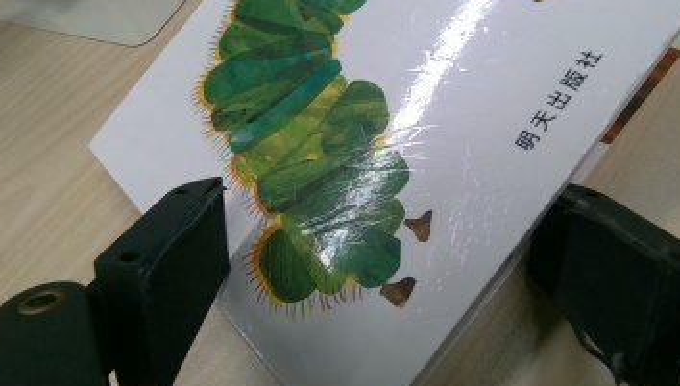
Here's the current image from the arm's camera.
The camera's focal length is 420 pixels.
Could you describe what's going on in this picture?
A white book with a green caterpillar illustration and Chinese characters on its cover lies on a light wood-grain surface. Two black gripper fingers are on either side of it, and light is reflecting off the glossy cover.
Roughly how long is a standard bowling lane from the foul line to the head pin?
About 18 metres (60 feet).
how far away is the book @ (438, 98) from the camera in this shot
I need it in centimetres. Tell me briefly.
About 8.6 centimeters from the camera.
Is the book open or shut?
It's shut.
The point at (435, 358) — depth? I need it in centimetres. Tell me briefly.
Maybe 7.6 centimeters.
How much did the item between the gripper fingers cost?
The photo can't tell me that.
